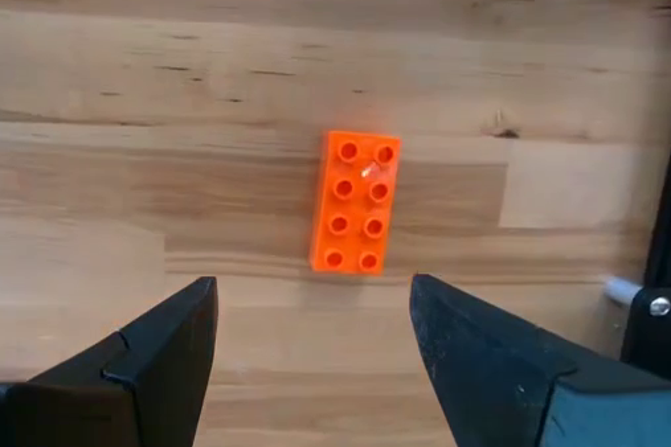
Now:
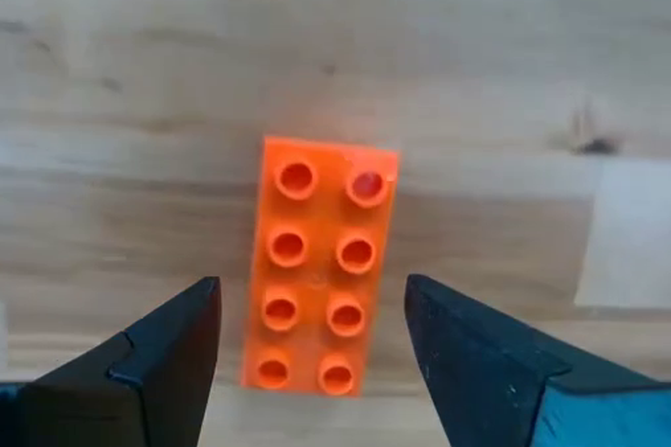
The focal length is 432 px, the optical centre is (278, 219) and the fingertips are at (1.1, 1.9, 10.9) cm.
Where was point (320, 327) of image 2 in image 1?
[360, 232]
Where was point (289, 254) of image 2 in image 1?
[344, 192]
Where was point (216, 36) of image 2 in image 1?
[296, 73]
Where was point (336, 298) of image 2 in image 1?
[369, 216]
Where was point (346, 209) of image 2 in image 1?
[374, 167]
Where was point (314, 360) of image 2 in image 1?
[356, 252]
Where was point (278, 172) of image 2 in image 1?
[339, 147]
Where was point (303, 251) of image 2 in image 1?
[352, 191]
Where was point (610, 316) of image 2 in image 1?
[519, 233]
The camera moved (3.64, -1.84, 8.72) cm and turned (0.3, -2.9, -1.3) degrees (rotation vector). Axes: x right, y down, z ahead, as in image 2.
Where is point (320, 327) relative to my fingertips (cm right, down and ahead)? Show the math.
In image 1: (360, 232)
Lens distortion: small
With the camera's turn undone = (360, 232) rotated by (-0.3, 2.9, 1.3) degrees = (383, 237)
Parallax in y = 237 - 327 = -90 px
Pixels from centre = 237 - 219 = 18 px
Depth = (focal length * move down - pixels from centre * move ahead) / parallax = (432 * (-1.84) - 18 * 8.72) / (-90) = (-794.88 - 156.96) / (-90) = -951.84 / (-90) = 10.6 cm
Right of the camera = (x - centre x) * depth / focal length = (320 - 278) * 10.6 / 432 = 1.0 cm
Down from the camera = (y - centre y) * depth / focal length = (327 - 219) * 10.6 / 432 = 2.6 cm
Offset = (right, down, depth) - fingertips = (1.0, 2.6, 10.6) - (1.1, 1.9, 10.9) = (-0.1, 0.7, -0.3) cm
Would closing now pinch that exact spot? yes
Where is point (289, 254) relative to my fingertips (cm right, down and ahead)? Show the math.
In image 1: (344, 192)
Lens distortion: small
With the camera's turn undone = (344, 192) rotated by (-0.3, 2.9, 1.3) degrees = (367, 196)
Parallax in x = 367 - 289 = 78 px
Pixels from centre = 367 - 278 = 89 px
Depth = (focal length * move right - pixels from centre * move ahead) / parallax = (432 * 3.64 - 89 * 8.72) / 78 = (1572.48 - 776.08) / 78 = 796.4 / 78 = 10.2 cm
Right of the camera = (x - centre x) * depth / focal length = (289 - 278) * 10.2 / 432 = 0.3 cm
Down from the camera = (y - centre y) * depth / focal length = (254 - 219) * 10.2 / 432 = 0.8 cm
Offset = (right, down, depth) - fingertips = (0.3, 0.8, 10.2) - (1.1, 1.9, 10.9) = (-0.8, -1.1, -0.7) cm
Would closing now pinch that exact spot? maybe
